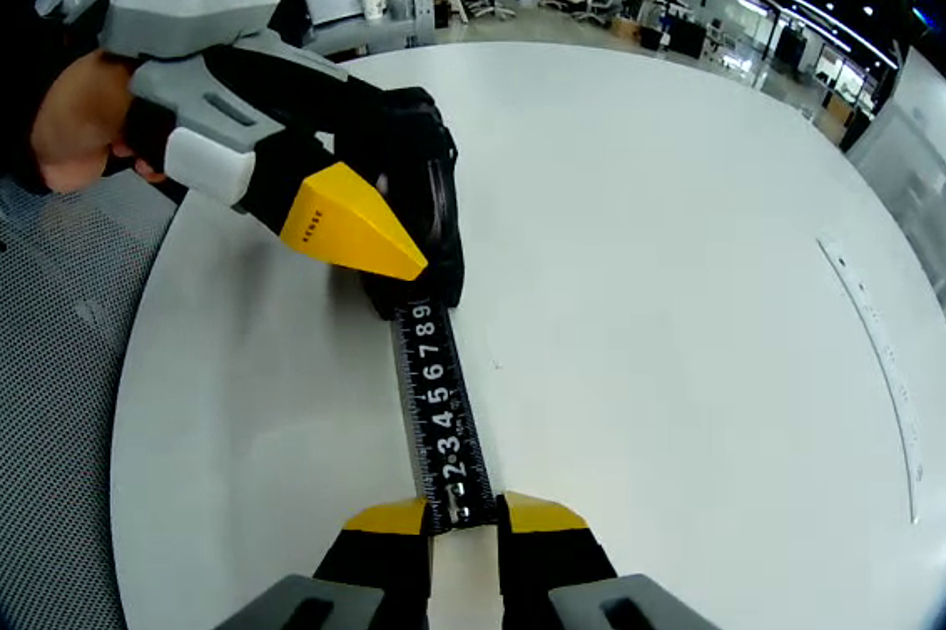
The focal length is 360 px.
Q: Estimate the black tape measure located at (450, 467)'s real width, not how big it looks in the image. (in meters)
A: 0.023 meters.
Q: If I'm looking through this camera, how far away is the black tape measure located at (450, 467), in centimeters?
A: 11.9 centimeters.
